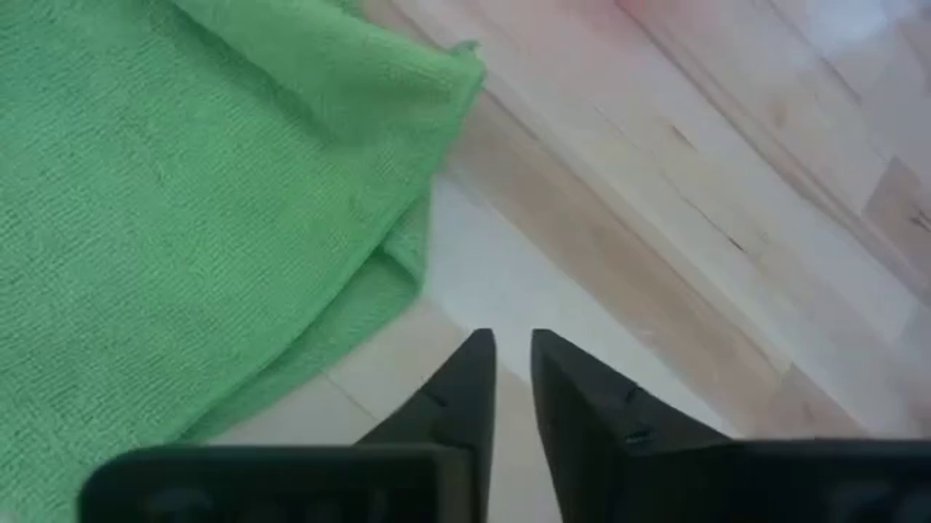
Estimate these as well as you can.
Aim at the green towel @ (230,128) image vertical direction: up
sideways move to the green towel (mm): left 94
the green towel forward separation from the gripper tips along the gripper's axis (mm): 75
